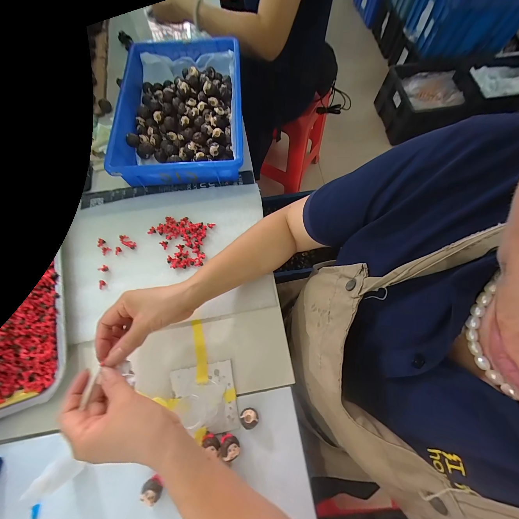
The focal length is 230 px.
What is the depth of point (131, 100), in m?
0.453
